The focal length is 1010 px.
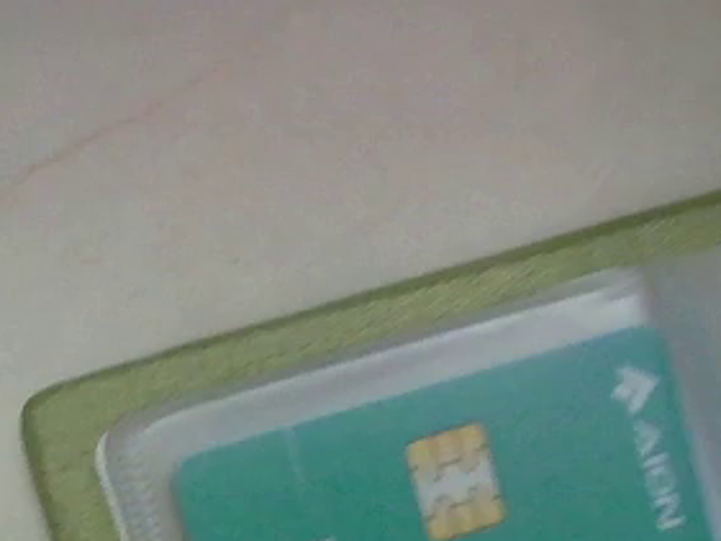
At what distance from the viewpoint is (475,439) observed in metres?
0.107

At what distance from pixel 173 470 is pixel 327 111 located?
0.044 meters

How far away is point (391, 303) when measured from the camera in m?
0.114

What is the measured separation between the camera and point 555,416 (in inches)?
4.23

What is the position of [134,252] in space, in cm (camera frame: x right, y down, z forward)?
(-2.5, -0.2, 11.5)

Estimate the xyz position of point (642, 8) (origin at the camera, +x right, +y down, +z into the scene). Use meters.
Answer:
(0.035, -0.033, 0.123)

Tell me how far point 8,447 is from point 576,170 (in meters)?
0.072

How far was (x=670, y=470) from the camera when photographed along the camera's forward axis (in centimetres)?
10.9

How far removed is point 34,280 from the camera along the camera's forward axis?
114 millimetres

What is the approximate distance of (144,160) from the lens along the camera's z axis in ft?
0.379

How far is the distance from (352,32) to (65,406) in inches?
2.09

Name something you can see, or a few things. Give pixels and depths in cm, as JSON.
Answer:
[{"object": "olive-green card holder", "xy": [101, 534], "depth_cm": 11.1}]

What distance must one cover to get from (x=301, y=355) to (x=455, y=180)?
28 mm

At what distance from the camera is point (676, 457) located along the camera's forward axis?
109 mm

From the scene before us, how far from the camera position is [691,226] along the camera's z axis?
120 millimetres
